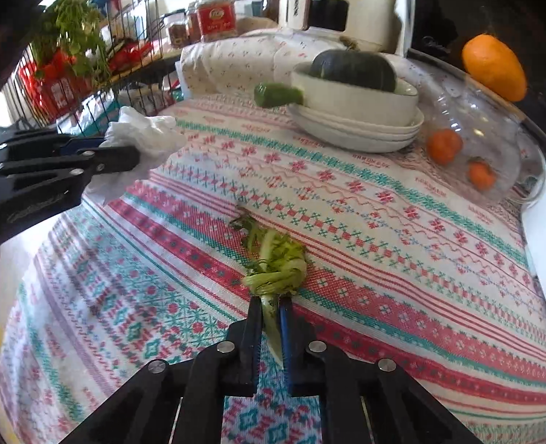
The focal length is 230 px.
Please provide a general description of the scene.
A black gripper holds a green vegetable stalk above a table covered with a patterned cloth in red, green and white. A second black gripper at the left holds a white, tissue-like item. Dishes, produce and a wire basket are visible towards the back.
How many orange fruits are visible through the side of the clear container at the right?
Two orange fruits are visible through its side.
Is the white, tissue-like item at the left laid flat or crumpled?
It is crumpled.
Not the pixel distance, the real one: how far is point (401, 205) from point (363, 210) (cm)?
Roughly 4.0 centimeters.
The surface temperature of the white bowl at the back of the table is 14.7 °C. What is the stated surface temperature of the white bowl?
14.7 °C
dist the limp green vegetable stalk at (275, 270) to point (452, 186) (cm)?
22.0 centimeters
